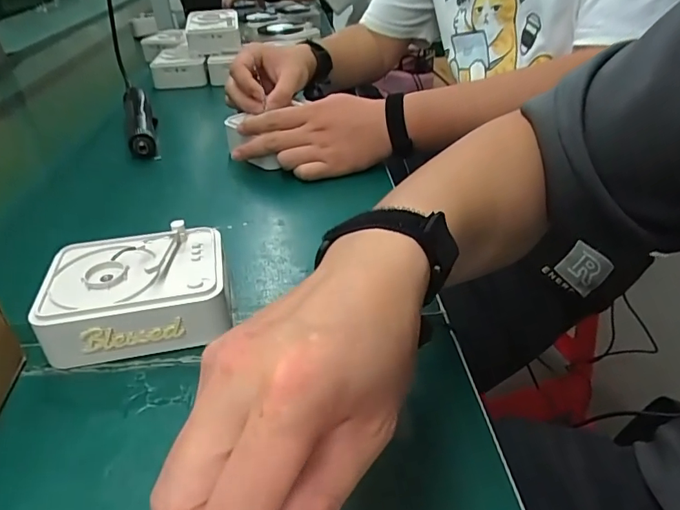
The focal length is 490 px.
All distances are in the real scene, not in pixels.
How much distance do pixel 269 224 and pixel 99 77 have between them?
1078 mm

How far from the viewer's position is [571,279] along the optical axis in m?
0.629

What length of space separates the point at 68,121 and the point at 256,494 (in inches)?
54.38

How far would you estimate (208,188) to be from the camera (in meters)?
0.563

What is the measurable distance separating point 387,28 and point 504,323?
53.6 centimetres

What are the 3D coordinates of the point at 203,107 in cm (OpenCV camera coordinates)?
(-24.5, -26.5, 87.6)

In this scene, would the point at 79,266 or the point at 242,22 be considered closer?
the point at 79,266

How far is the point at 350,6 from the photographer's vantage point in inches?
46.46

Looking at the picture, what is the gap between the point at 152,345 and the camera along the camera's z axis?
33.8 cm

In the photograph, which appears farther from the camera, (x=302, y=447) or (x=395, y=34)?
(x=395, y=34)

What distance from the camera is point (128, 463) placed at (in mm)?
276

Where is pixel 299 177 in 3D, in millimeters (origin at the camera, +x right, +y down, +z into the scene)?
(-46, -90, 561)

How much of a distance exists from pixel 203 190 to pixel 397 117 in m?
0.238

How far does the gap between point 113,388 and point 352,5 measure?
1.121m

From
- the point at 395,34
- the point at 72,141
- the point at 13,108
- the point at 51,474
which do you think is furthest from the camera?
the point at 72,141

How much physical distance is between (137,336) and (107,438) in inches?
2.67

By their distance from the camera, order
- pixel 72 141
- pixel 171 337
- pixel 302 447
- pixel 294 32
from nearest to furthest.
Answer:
pixel 302 447 → pixel 171 337 → pixel 294 32 → pixel 72 141

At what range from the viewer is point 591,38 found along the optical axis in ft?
1.715

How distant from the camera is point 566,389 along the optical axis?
0.930m

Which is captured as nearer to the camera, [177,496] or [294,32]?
[177,496]

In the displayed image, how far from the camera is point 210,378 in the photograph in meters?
0.173

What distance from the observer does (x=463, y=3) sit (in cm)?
73.2

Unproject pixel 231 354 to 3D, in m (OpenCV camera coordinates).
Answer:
(-0.039, 0.035, 0.173)
